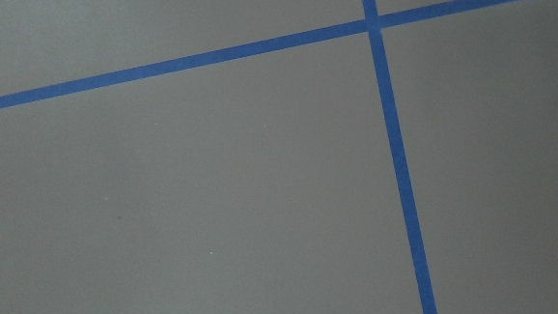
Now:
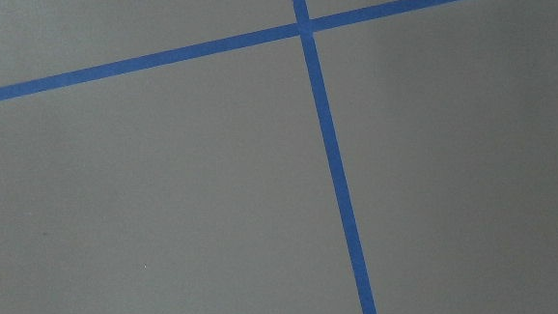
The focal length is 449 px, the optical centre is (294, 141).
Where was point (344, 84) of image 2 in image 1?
[411, 81]
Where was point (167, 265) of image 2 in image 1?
[233, 252]
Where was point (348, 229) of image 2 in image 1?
[412, 225]
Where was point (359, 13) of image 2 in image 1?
[428, 10]
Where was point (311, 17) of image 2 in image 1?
[379, 14]
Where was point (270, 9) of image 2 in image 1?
[339, 5]
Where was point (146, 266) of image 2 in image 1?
[213, 252]
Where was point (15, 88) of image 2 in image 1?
[97, 79]
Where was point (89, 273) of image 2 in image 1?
[159, 256]
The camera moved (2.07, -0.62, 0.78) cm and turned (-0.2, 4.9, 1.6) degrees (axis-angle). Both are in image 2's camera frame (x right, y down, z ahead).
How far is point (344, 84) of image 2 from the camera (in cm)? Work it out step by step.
Same point in image 1: (411, 81)
Lens distortion: small
Without the rotation = (411, 81) rotated by (0.2, -4.9, -1.6) degrees = (369, 78)
Parallax in x = 369 - 344 = 25 px
Pixels from centre = 369 - 294 = 75 px
Depth = (focal length × move right - pixels from centre × move ahead) / parallax = (449 × 2.07 - 75 × 0.78) / 25 = (929.43 - 58.5) / 25 = 870.93 / 25 = 34.8 cm
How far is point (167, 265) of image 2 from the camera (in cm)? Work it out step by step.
Same point in image 1: (233, 252)
Lens distortion: small
Without the rotation = (233, 252) rotated by (0.2, -4.9, -1.6) degrees = (197, 254)
Parallax in x = 197 - 167 = 30 px
Pixels from centre = 197 - 294 = -97 px
Depth = (focal length × move right - pixels from centre × move ahead) / parallax = (449 × 2.07 - (-97) × 0.78) / 30 = (929.43 - (-75.66)) / 30 = 1005.09 / 30 = 33.5 cm
